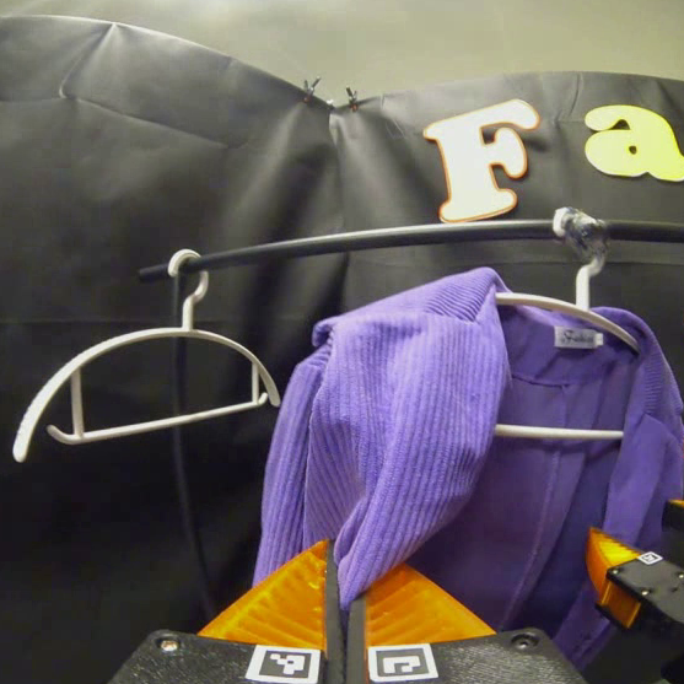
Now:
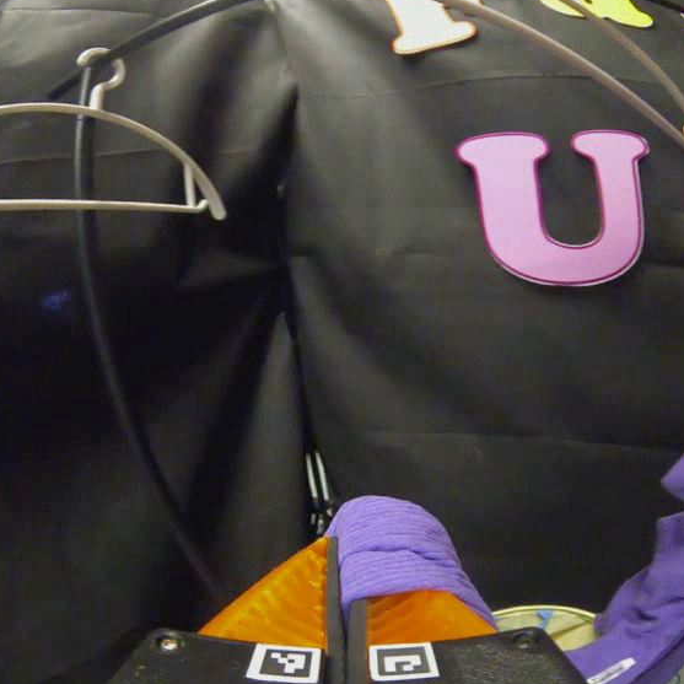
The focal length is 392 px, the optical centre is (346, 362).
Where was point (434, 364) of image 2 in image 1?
hidden
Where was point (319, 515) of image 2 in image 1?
hidden
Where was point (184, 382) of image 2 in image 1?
[225, 513]
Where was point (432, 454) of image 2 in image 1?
hidden
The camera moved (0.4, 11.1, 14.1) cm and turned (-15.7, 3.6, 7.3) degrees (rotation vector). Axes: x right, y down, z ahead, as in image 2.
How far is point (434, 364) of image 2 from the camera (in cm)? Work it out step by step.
Same point in image 1: hidden, so can't triangulate
Estimated depth ≈ 61.1 cm
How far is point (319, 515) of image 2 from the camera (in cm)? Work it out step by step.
Same point in image 1: hidden, so can't triangulate
Estimated depth ≈ 78.3 cm
